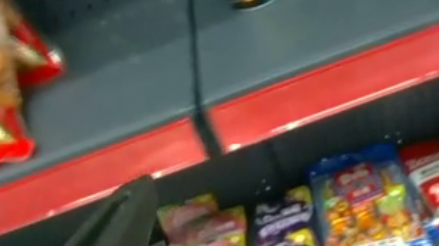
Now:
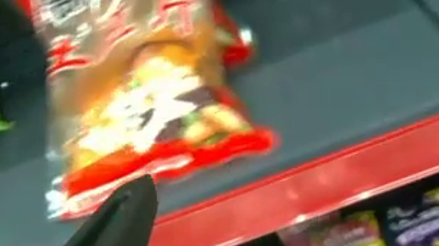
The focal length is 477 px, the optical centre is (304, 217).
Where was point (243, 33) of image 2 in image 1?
[54, 55]
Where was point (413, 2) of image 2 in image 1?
[189, 32]
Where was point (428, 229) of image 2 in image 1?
[284, 224]
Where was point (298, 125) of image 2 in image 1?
[56, 137]
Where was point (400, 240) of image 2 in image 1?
[261, 234]
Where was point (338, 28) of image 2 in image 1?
[128, 52]
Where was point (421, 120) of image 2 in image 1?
[136, 135]
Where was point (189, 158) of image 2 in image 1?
out of view
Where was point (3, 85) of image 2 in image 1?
out of view
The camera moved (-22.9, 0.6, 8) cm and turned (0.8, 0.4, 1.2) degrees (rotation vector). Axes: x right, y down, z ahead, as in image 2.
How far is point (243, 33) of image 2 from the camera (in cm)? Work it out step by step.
Same point in image 1: (54, 55)
Lens distortion: small
Without the rotation = (54, 55) rotated by (-0.8, -0.4, -1.2) degrees = (48, 67)
Disparity in x = 48 - 243 = -195 px
Pixels from centre = 48 - 304 = -256 px
Depth = (focal length * move right - pixels from centre * move ahead) / disparity = (477 * (-22.9) - (-256) * 8) / (-195) = (-10923.3 - (-2048)) / (-195) = -8875.3 / (-195) = 45.5 cm
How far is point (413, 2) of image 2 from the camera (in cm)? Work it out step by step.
Same point in image 1: (189, 32)
Lens distortion: small
Without the rotation = (189, 32) rotated by (-0.8, -0.4, -1.2) degrees = (182, 42)
Disparity in x = 182 - 413 = -231 px
Pixels from centre = 182 - 304 = -122 px
Depth = (focal length * move right - pixels from centre * move ahead) / disparity = (477 * (-22.9) - (-122) * 8) / (-231) = (-10923.3 - (-976)) / (-231) = -9947.3 / (-231) = 43.1 cm
